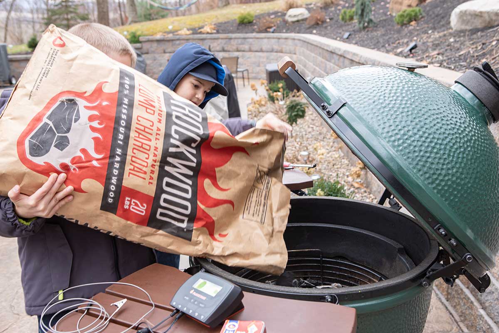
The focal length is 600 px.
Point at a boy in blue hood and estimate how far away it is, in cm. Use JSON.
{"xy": [201, 89], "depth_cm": 202.7}
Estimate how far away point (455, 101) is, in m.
1.64
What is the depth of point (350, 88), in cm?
163.2
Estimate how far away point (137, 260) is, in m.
1.71
